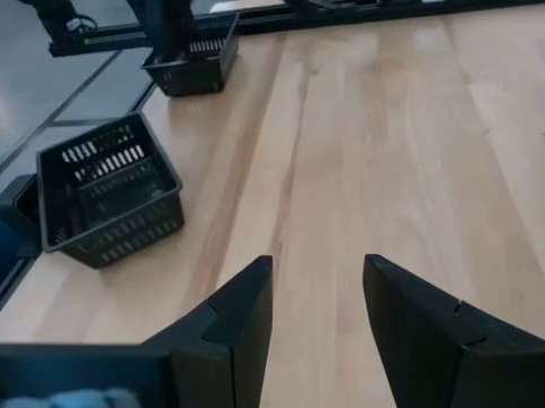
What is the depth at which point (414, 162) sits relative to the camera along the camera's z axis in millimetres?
339

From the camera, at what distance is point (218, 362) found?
0.162 ft

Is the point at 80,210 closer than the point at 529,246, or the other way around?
the point at 529,246

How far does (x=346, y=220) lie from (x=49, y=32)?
645mm

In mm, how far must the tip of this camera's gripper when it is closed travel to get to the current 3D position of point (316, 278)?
171

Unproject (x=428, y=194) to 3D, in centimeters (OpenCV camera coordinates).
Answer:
(13.4, -0.8, 31.0)

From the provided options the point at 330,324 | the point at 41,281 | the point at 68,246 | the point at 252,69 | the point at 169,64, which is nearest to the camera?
the point at 330,324

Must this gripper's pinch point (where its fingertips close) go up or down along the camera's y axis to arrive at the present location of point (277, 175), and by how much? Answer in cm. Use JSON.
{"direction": "up", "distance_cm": 4.7}

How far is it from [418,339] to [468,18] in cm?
58.6

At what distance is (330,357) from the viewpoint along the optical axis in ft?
0.767

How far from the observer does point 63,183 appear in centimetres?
36.0

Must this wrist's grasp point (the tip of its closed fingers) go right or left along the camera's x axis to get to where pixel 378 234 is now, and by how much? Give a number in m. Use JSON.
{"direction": "right", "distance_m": 0.072}

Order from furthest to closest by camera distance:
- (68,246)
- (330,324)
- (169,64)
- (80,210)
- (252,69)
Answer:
(252,69)
(169,64)
(80,210)
(68,246)
(330,324)

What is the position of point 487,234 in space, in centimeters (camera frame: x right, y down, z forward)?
(16.4, 2.3, 27.4)

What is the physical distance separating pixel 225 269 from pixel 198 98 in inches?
11.14

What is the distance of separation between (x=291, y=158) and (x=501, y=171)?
19.1 cm

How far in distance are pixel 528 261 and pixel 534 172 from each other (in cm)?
9.5

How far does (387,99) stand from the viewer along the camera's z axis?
414 millimetres

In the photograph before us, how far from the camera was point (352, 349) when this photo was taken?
235 mm

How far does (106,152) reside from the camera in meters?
0.385

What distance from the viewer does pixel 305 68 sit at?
49.6 centimetres

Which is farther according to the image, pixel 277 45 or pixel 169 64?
pixel 277 45

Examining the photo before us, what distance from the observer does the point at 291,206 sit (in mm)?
328

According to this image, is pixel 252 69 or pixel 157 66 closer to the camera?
pixel 157 66

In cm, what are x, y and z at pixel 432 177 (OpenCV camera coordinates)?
(14.3, -2.4, 32.3)

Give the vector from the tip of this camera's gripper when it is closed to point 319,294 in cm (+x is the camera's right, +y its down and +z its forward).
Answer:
(2.1, 4.7, 15.7)

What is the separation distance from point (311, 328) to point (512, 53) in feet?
1.374
